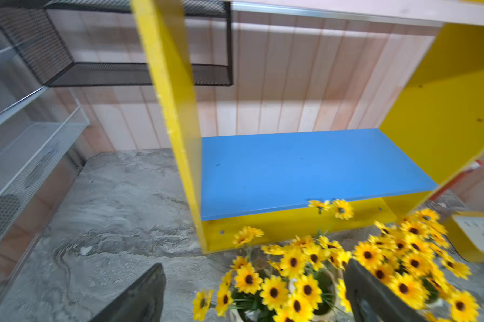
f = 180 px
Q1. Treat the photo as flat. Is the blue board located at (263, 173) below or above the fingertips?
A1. Above

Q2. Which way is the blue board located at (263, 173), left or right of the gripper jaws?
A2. Right

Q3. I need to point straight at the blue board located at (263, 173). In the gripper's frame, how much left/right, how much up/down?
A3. Right: 1.7cm, down: 8.7cm

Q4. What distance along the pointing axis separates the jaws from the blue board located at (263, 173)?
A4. Approximately 25.0cm

